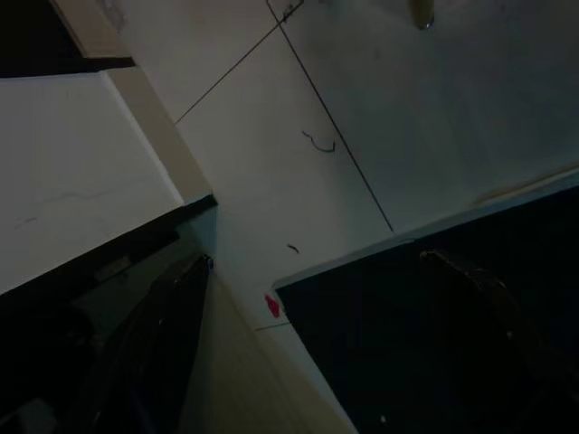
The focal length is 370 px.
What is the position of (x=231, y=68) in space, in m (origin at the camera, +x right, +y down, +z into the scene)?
(-0.132, -0.310, 0.768)

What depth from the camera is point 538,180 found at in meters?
0.55

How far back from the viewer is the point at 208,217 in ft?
3.18

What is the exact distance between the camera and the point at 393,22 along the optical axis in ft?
1.90

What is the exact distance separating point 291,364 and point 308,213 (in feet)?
1.52

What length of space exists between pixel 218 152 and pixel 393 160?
1.382ft

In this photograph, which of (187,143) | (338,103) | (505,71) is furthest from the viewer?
(187,143)

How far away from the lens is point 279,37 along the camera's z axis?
68.6 cm

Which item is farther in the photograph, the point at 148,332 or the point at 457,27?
the point at 457,27

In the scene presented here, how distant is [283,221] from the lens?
33.25 inches

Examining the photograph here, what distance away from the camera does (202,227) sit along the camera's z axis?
39.20 inches

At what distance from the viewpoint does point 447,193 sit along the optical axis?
627mm

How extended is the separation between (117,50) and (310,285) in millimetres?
743

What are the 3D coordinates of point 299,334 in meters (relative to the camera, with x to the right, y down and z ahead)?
(0.015, 0.305, 0.947)

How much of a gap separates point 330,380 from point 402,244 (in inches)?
18.08

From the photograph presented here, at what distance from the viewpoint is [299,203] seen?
2.634 ft

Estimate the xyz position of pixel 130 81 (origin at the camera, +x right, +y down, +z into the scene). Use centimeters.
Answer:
(-39.5, -32.3, 88.0)

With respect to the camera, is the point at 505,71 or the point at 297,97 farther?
the point at 297,97

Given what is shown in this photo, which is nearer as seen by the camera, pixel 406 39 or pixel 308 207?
pixel 406 39

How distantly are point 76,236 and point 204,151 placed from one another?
1.145 ft

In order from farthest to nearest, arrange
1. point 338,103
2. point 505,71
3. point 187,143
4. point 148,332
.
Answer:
point 187,143 > point 338,103 > point 505,71 > point 148,332

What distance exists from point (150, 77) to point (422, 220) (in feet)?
2.34

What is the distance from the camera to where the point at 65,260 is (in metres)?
0.63
